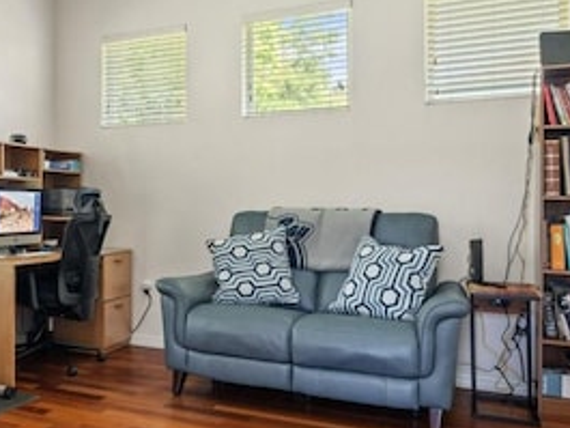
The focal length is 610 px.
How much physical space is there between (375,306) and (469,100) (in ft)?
4.59

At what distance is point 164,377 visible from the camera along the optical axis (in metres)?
3.66

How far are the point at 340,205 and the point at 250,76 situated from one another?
1.09 metres

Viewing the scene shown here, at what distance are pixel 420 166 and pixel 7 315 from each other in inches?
103

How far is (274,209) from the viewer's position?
400 centimetres

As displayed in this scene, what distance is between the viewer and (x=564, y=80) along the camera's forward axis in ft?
11.6

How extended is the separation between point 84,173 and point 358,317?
97.5 inches

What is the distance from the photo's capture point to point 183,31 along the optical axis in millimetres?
4378

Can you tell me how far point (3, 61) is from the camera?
4092 mm

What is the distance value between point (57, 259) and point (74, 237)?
28cm

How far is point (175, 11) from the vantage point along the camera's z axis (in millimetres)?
4384

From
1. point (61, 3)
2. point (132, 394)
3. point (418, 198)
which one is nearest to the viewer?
point (132, 394)

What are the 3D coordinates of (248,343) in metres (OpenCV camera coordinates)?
(-0.21, 0.66, 3.16)

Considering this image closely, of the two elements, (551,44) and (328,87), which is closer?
(551,44)

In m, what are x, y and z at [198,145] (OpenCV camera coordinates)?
(-0.64, -0.50, 4.34)

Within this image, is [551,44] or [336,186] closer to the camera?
[551,44]

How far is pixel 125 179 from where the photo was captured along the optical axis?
14.7ft

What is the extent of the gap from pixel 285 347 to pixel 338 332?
0.28 m

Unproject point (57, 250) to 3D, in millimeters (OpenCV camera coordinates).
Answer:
(-1574, 255, 3946)

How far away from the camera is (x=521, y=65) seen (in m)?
3.83

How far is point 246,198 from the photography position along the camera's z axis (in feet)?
13.9

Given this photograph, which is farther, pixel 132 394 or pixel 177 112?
pixel 177 112

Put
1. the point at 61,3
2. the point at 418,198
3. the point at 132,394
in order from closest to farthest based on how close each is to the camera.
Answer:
the point at 132,394
the point at 418,198
the point at 61,3
